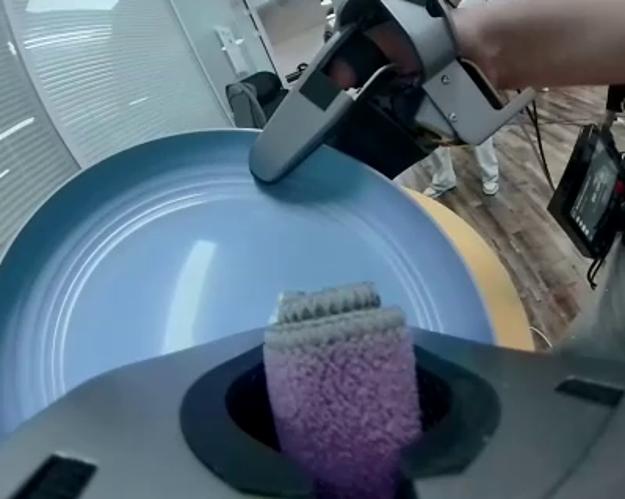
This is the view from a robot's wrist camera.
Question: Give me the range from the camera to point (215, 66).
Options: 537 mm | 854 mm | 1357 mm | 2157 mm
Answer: 1357 mm

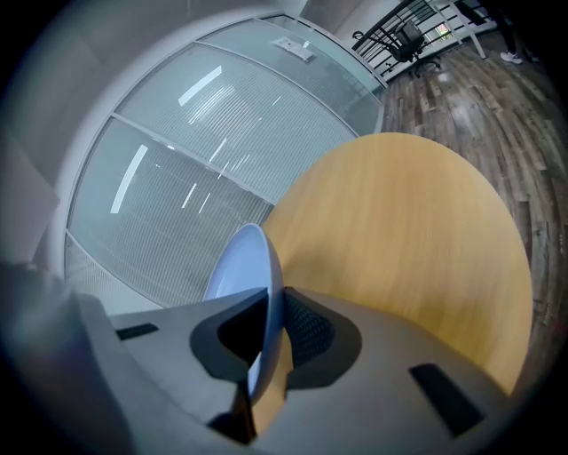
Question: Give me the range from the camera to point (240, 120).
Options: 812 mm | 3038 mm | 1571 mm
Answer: 812 mm

